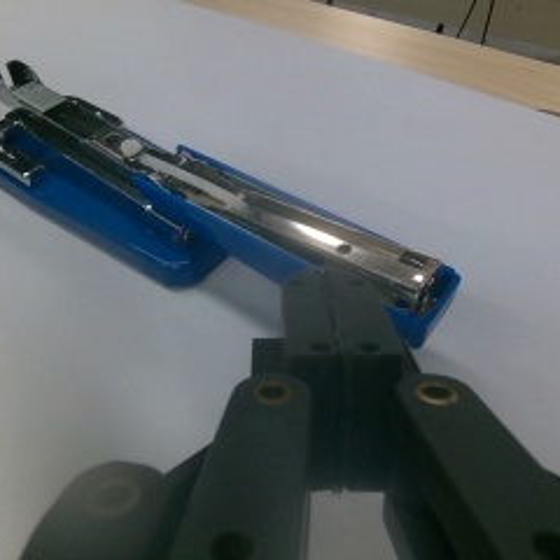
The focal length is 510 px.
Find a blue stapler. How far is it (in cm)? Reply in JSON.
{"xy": [162, 204], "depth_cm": 17.9}
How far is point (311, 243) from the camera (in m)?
0.149
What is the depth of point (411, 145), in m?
0.241
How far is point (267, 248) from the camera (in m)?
0.156
